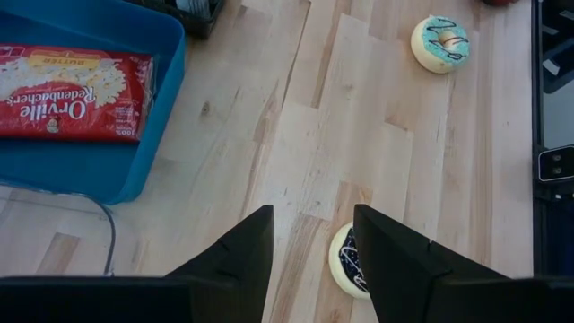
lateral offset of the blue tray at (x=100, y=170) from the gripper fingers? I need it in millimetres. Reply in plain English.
The lateral move that lines the hand up with the blue tray is 202 mm to the left.

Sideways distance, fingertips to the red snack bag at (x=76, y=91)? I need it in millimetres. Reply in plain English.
Centering the tool tip on the red snack bag calls for a sideways translation of 217 mm to the left.

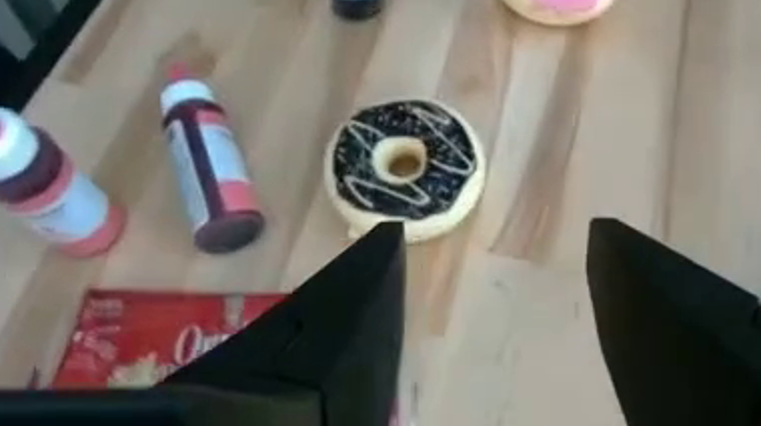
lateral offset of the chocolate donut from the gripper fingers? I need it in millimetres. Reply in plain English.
The lateral move that lines the hand up with the chocolate donut is 34 mm to the left.

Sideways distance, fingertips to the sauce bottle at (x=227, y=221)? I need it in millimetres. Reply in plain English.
Centering the tool tip on the sauce bottle at (x=227, y=221) calls for a sideways translation of 118 mm to the left.

